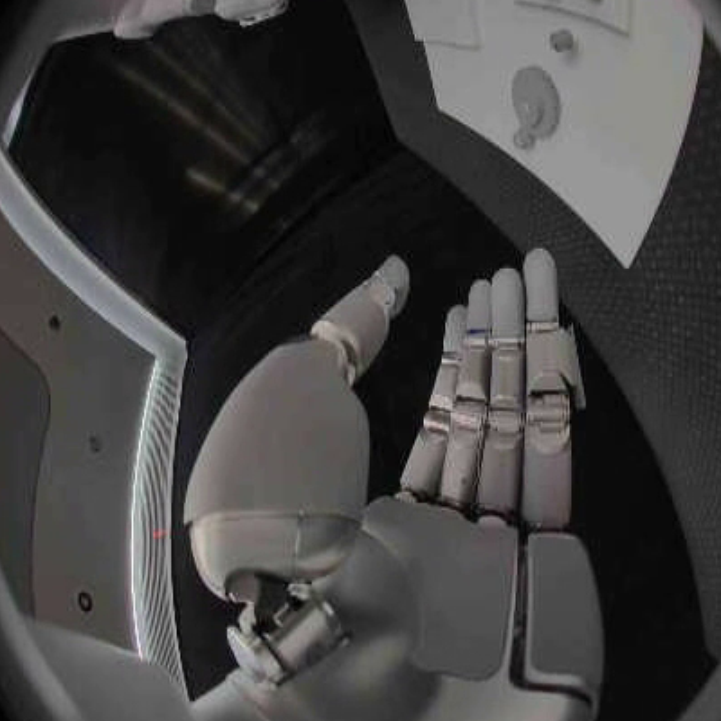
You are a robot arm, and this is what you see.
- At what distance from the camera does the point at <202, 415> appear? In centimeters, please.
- about 117.1 cm
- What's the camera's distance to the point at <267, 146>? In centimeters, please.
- about 93.0 cm
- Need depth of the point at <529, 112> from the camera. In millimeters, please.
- about 142 mm
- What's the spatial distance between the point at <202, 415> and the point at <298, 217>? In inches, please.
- about 38.9 in
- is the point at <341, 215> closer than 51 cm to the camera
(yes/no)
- no
